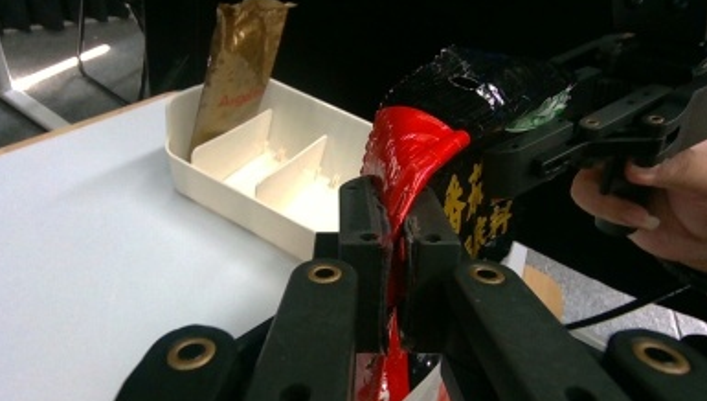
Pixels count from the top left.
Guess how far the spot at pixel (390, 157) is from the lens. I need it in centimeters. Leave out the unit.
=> 10.4
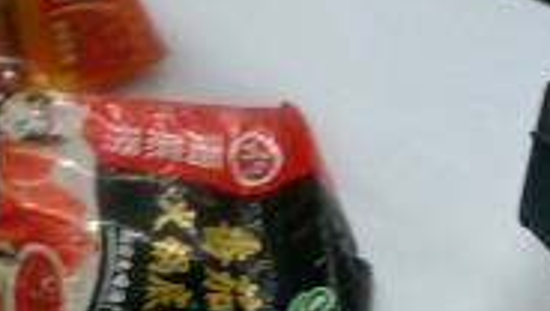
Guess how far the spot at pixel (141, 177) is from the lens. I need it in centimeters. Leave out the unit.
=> 29.5
